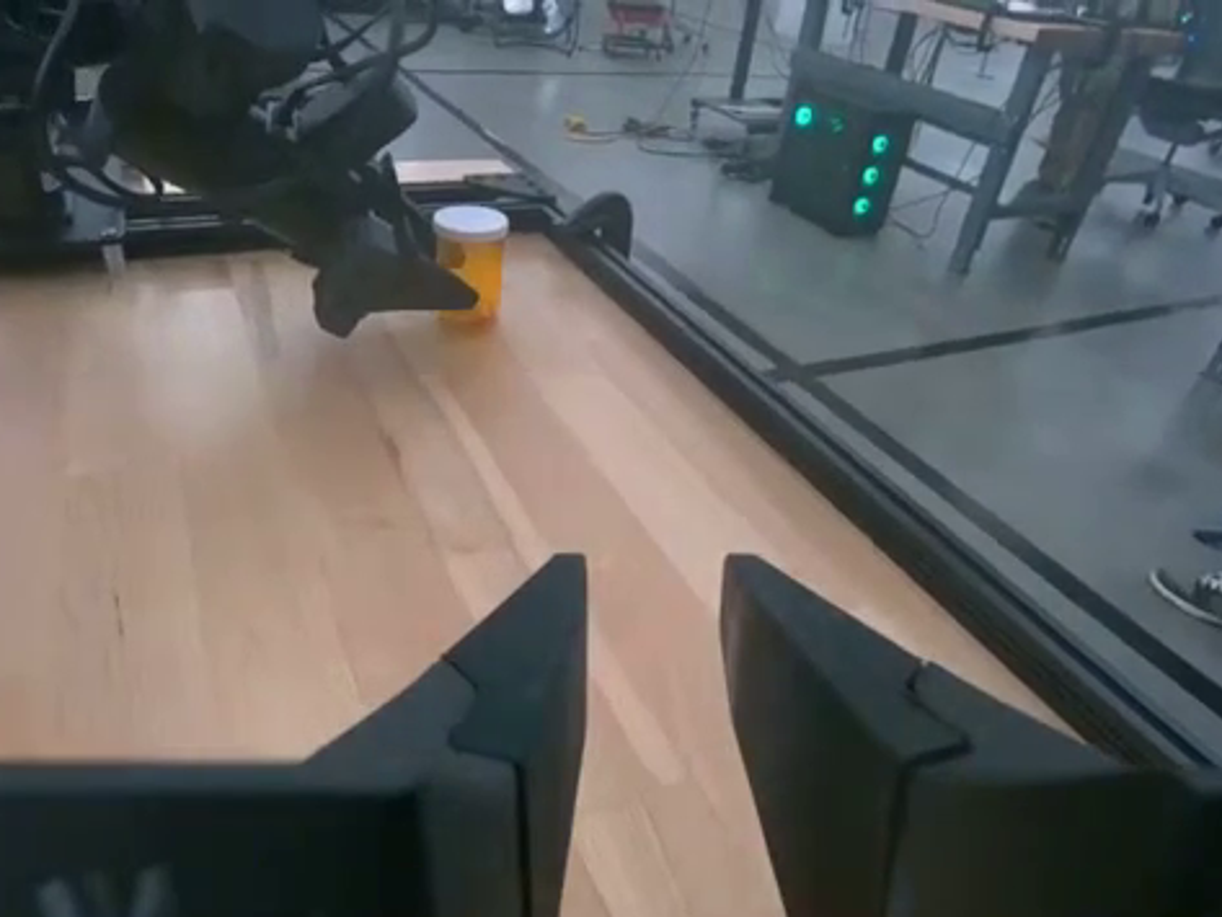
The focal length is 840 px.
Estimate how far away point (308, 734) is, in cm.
27.4
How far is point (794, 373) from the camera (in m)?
2.44
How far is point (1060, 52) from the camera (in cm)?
301.8
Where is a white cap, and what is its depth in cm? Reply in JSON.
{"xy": [466, 223], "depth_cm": 50.8}
